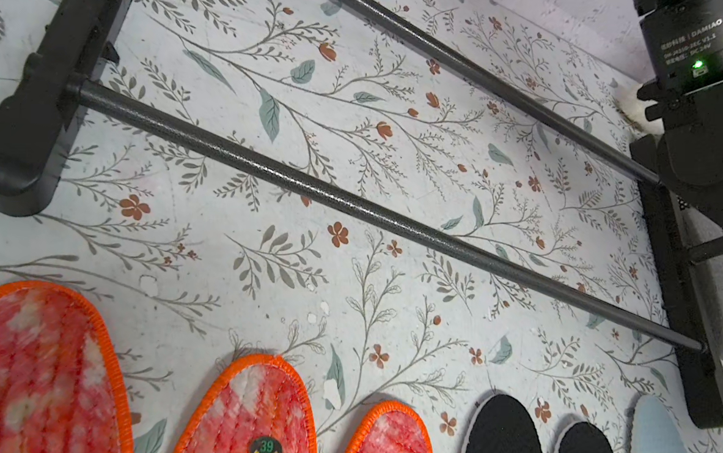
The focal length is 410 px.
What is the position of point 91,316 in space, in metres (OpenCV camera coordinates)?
(-0.127, 0.039, 0.176)

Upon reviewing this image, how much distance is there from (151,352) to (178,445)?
0.145 ft

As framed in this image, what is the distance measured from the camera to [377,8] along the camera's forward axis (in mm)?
381

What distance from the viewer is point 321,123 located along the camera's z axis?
1.009ft

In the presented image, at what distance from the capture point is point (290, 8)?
0.340 meters

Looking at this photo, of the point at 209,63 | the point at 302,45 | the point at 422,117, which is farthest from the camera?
the point at 422,117

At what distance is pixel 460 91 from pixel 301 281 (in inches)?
9.97

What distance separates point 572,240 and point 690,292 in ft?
0.483

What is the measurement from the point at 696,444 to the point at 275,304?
39.4 centimetres

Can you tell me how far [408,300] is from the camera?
28.2 centimetres

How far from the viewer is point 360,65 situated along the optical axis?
0.354 m

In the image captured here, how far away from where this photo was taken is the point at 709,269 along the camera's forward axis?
0.459 m

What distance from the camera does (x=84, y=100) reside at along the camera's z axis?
20.9 cm

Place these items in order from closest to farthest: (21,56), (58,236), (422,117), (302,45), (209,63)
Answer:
(58,236) → (21,56) → (209,63) → (302,45) → (422,117)

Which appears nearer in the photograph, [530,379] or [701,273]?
[530,379]

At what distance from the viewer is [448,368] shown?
0.903 ft

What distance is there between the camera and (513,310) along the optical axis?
1.077ft

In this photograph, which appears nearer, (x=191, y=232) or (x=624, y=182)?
(x=191, y=232)

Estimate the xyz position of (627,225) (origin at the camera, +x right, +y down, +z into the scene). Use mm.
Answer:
(273, 2, 462)

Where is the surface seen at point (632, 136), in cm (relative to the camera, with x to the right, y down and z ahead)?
(32.1, -9.7, 54.7)

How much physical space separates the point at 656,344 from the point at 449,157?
257 mm

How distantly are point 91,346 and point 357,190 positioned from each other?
18.9 cm

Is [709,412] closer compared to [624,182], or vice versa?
[709,412]
